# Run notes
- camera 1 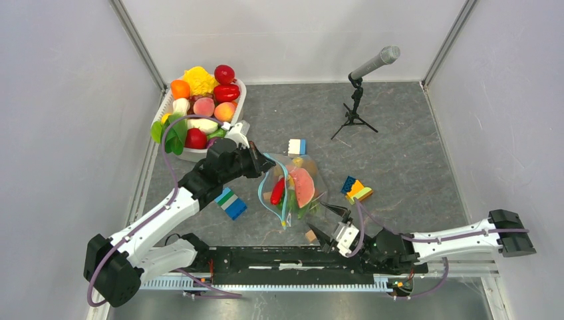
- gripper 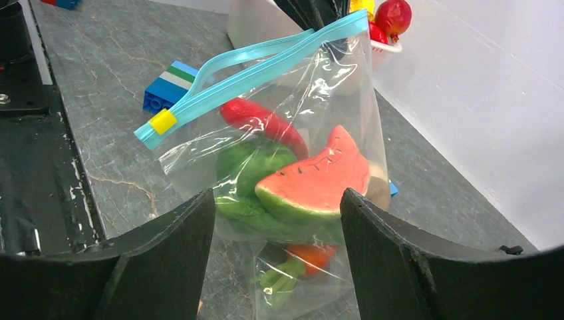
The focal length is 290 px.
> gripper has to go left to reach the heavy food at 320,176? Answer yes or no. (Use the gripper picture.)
no
